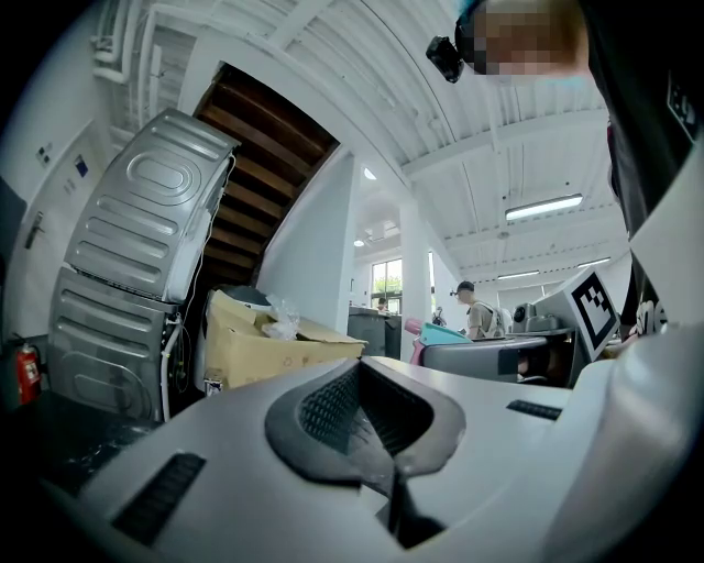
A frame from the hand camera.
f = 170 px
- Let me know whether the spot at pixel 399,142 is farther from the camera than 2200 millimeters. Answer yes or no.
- No
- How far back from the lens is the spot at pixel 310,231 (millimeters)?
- 1322 millimeters
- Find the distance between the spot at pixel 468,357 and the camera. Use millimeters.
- 103 millimeters
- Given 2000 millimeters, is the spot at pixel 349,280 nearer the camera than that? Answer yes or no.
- Yes
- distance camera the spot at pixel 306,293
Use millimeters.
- 1181 millimeters
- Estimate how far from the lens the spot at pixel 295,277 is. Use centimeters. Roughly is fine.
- 132 centimeters
